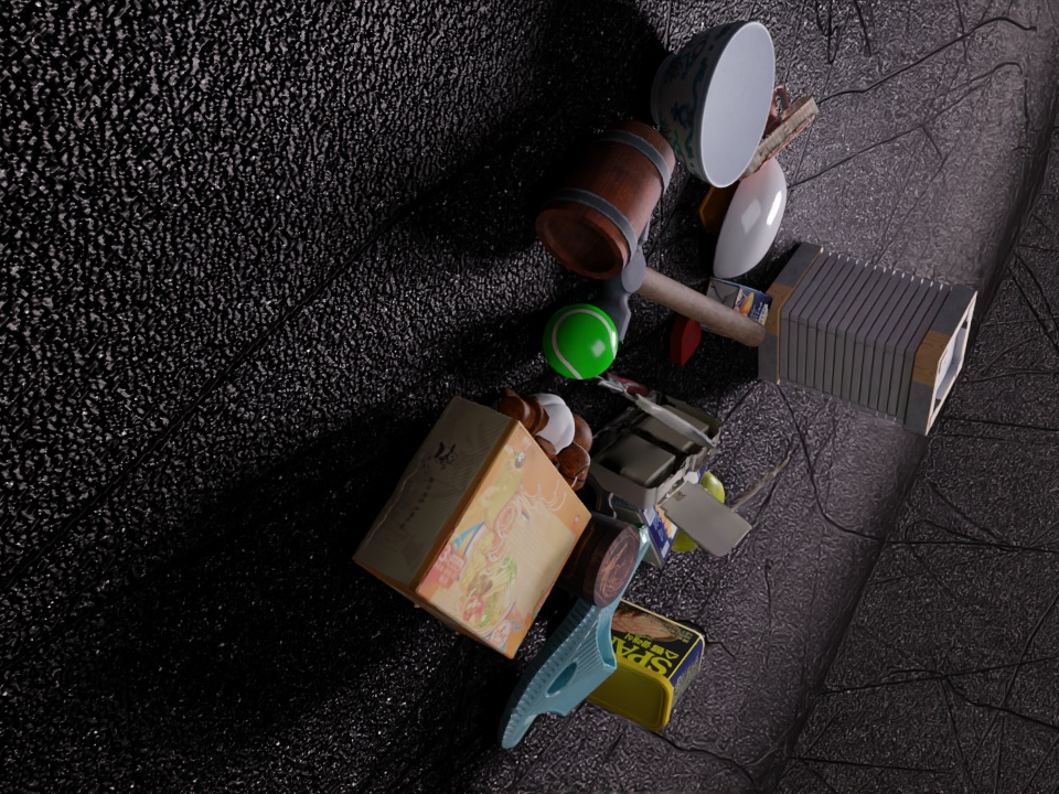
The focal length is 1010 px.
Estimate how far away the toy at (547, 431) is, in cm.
85.7
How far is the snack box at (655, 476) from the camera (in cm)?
115.8
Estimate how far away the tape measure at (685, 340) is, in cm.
112.8
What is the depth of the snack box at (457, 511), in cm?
80.9
